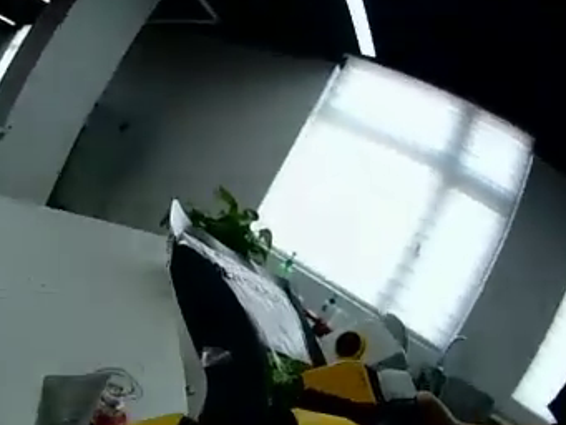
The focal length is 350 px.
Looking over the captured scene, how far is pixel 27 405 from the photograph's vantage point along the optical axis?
298mm

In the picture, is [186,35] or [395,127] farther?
[186,35]

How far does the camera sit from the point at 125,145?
3288 mm

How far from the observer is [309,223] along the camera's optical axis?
2.680m

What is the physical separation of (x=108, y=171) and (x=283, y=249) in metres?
1.996

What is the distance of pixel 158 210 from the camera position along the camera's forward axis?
3.016 metres

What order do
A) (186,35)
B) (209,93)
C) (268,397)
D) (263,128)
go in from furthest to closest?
1. (186,35)
2. (209,93)
3. (263,128)
4. (268,397)

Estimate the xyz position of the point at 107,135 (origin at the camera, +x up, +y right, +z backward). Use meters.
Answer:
(0.882, -1.855, -3.390)

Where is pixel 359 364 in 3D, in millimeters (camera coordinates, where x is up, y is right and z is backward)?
(-72, 39, -157)

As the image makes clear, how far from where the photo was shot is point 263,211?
2.810 metres

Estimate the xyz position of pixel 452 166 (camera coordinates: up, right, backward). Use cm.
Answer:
(37.0, 129.5, -244.2)

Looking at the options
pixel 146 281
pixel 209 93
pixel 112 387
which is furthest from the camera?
pixel 209 93

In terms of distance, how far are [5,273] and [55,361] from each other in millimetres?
271

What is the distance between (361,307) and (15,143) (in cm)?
302.1

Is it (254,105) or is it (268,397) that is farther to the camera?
(254,105)

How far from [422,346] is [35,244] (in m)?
2.330

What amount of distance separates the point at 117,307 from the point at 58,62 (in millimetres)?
2594

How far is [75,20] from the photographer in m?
2.224

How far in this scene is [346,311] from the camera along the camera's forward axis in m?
2.413

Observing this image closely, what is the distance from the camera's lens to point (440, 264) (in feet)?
7.618

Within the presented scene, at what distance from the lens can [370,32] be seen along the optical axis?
7.164ft

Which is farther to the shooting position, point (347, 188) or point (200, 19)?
point (200, 19)

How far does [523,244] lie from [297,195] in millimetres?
1808
